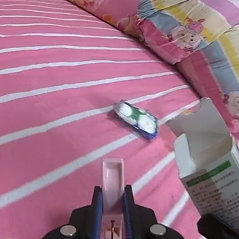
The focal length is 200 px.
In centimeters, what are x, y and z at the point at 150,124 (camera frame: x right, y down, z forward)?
(5.0, 0.7, 32.6)

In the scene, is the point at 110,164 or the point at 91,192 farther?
the point at 91,192

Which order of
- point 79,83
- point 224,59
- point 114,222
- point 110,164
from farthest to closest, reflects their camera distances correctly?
point 224,59, point 79,83, point 110,164, point 114,222

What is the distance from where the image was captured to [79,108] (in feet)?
0.99

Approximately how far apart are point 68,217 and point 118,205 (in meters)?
0.10

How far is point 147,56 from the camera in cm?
65.2

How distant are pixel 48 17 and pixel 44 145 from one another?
0.47 meters

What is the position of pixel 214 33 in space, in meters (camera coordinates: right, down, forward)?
(0.286, -0.269, 0.520)

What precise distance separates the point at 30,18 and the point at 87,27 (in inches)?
7.41

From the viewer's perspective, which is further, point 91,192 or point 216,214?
point 91,192

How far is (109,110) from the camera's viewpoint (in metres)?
0.34

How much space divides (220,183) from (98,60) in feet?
1.31

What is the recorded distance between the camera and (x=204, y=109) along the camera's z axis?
14.2cm

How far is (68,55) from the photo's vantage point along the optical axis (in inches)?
15.93

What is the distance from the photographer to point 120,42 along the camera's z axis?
620 millimetres

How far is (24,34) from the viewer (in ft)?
1.27

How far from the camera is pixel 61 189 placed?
7.80 inches

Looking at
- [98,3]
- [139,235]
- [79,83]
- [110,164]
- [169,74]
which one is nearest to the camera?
[139,235]

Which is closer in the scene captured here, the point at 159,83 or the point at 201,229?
the point at 201,229

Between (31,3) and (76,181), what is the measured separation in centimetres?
66.5

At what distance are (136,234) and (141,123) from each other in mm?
248

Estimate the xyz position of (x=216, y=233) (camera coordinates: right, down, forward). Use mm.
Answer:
(70, 79, 113)

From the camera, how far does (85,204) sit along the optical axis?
0.20 meters
